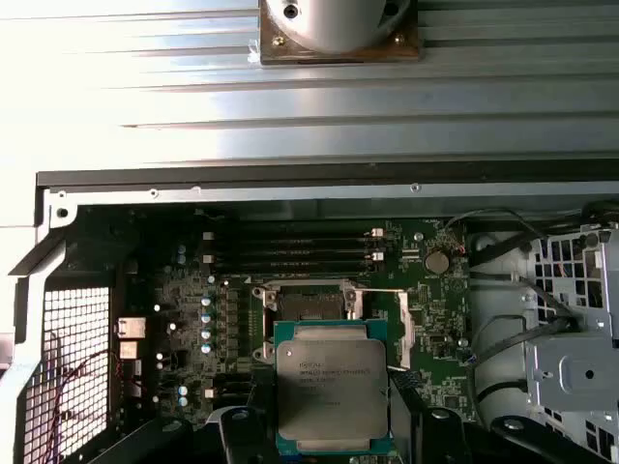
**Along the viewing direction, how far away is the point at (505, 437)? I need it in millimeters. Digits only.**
94

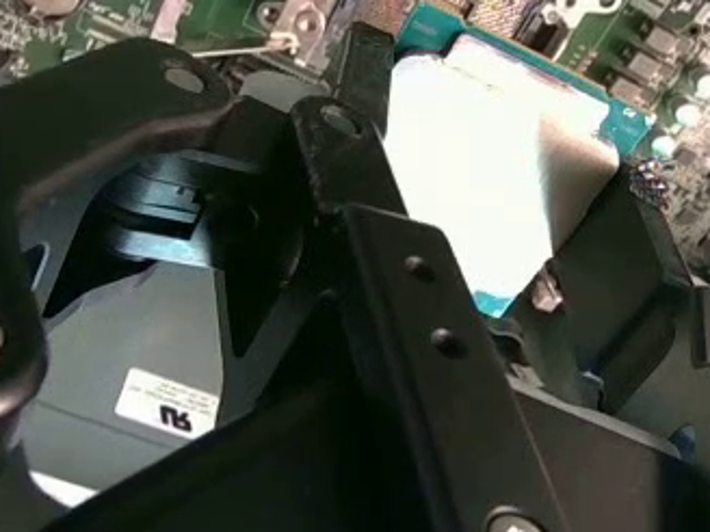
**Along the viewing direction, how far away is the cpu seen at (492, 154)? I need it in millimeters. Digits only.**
144

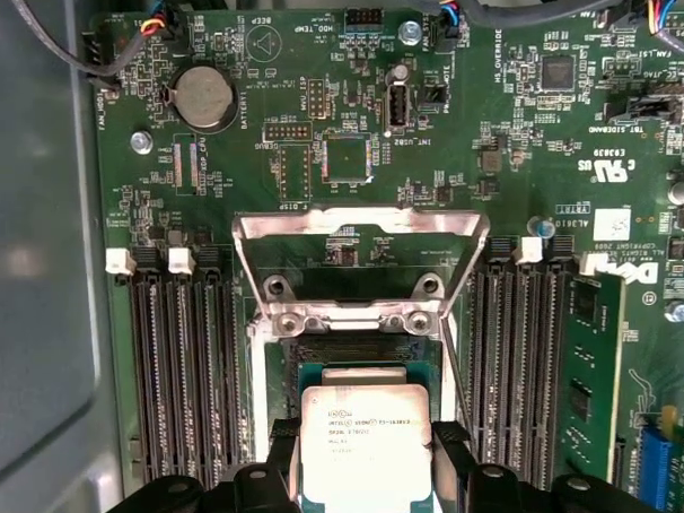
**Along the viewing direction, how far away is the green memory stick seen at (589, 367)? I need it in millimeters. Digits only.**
146

